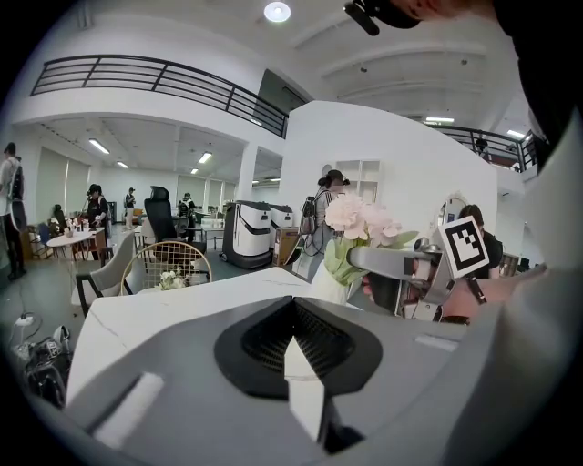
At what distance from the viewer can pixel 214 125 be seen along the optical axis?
6.585ft

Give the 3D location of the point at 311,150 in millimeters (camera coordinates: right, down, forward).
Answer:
(419, -1685, 2651)

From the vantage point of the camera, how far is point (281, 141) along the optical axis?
313.4 centimetres

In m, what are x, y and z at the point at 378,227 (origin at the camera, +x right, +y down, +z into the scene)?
(0.112, -0.004, 0.159)

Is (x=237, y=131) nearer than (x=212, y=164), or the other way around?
(x=237, y=131)

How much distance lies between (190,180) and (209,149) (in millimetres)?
2382

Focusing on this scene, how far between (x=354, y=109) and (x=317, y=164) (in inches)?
51.62

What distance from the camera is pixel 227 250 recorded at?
7.135 feet

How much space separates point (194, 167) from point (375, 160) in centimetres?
584.6

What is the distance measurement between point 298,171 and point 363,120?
1647 millimetres

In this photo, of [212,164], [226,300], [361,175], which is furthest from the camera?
[212,164]

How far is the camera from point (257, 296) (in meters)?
0.427

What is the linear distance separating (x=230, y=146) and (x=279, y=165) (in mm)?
1757

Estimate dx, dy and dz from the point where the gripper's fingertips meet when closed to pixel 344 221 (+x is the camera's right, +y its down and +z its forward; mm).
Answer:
(62, -65, 62)

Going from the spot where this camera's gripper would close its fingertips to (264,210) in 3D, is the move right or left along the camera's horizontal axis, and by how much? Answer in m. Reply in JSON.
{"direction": "left", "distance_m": 0.428}

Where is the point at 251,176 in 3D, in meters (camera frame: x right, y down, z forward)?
(-0.849, -1.174, 2.800)

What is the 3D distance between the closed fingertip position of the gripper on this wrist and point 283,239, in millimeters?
2214

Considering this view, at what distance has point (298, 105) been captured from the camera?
4.462m

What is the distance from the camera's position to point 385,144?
1690 millimetres

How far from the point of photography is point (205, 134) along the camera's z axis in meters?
2.404

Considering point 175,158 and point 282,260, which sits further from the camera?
point 175,158

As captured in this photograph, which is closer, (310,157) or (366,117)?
(366,117)

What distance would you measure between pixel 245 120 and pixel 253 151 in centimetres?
71.4

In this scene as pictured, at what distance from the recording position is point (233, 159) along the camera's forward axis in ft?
14.097

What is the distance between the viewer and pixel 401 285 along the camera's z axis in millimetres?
139

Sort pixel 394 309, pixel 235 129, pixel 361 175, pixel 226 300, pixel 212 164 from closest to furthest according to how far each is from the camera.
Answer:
pixel 394 309 → pixel 226 300 → pixel 361 175 → pixel 235 129 → pixel 212 164

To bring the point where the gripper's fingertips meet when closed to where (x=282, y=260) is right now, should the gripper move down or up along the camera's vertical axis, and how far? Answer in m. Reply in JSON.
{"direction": "down", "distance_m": 0.489}
